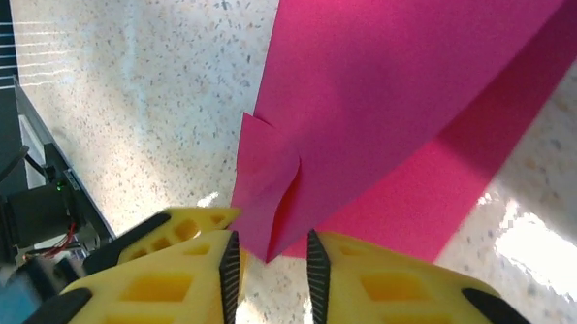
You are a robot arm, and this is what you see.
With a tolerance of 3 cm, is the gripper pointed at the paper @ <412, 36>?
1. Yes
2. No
2.
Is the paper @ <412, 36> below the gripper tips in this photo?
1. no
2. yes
1.
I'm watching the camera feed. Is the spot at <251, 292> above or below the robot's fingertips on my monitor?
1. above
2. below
2.
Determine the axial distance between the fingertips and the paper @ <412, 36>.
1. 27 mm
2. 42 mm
2.
